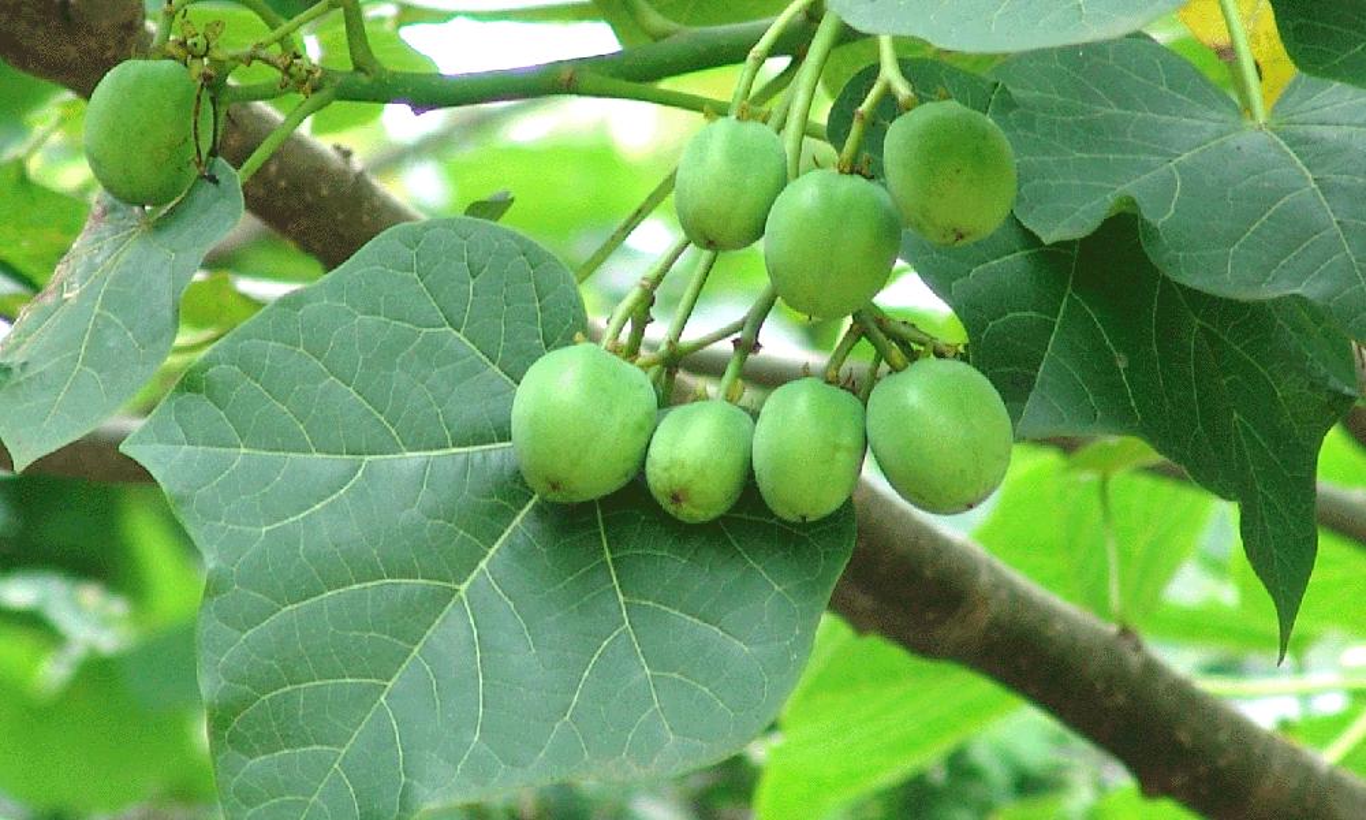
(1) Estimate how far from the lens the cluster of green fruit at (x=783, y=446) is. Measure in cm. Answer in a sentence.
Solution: I'd say 47.1 centimetres.
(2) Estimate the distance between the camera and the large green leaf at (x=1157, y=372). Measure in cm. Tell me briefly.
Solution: About 51.6 centimetres.
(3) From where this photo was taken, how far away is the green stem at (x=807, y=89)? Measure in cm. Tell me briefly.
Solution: 49.2 centimetres from the camera.
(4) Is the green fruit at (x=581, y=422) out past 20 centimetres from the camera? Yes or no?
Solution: yes
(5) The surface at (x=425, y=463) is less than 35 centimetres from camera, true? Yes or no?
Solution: no
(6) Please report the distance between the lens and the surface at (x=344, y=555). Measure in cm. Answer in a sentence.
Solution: It's roughly 50.4 centimetres from the lens.
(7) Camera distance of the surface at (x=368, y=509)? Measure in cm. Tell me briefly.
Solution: Estimated at 50.8 centimetres.
